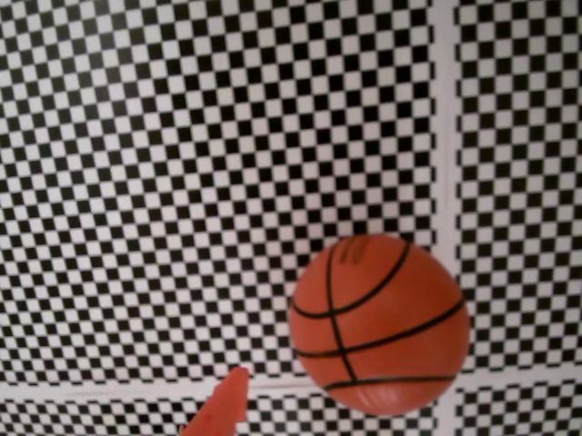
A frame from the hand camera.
Input: i need the depth for pixel (x=455, y=33)
Round it. Spell it out.
Output: thirteen centimetres
Input: Of pixel (x=411, y=399) and the checkered counter at (x=183, y=181), which has the smaller depth?
Output: pixel (x=411, y=399)
Input: Say the depth of pixel (x=481, y=204). Round it. Spell it out.
Output: fourteen centimetres
